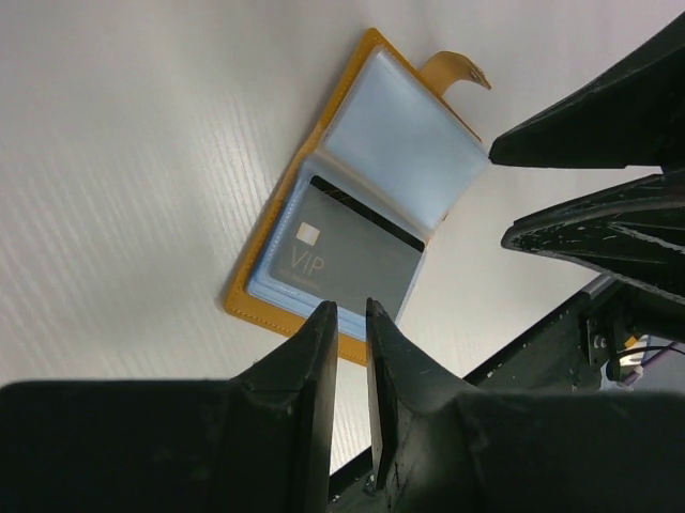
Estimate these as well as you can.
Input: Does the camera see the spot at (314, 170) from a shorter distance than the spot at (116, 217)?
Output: No
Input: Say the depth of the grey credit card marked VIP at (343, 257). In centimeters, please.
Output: 22.0 centimeters
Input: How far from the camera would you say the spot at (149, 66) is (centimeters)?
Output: 16.3 centimeters
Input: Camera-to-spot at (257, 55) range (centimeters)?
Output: 18.6 centimeters
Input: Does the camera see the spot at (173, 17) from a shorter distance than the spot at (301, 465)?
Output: No
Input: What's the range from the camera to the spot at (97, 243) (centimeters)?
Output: 16.3 centimeters
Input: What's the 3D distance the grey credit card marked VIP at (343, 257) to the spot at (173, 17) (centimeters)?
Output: 12.9 centimeters
